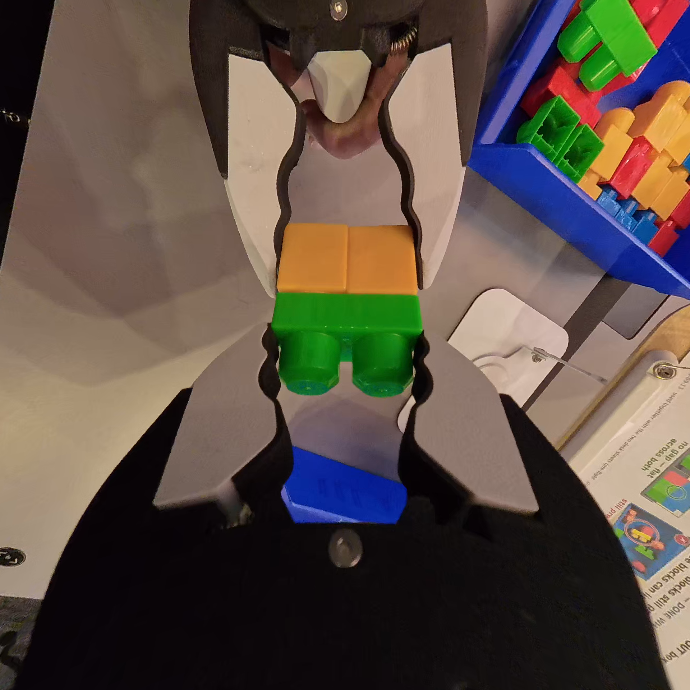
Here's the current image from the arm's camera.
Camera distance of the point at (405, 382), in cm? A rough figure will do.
It's 12 cm away.

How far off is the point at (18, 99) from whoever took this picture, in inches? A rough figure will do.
I'd estimate 9 in.

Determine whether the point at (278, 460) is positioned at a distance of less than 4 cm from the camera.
no

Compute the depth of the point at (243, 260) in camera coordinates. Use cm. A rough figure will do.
It's about 29 cm away.

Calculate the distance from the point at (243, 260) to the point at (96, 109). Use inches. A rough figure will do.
6 in or so.

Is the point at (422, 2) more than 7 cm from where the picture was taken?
yes

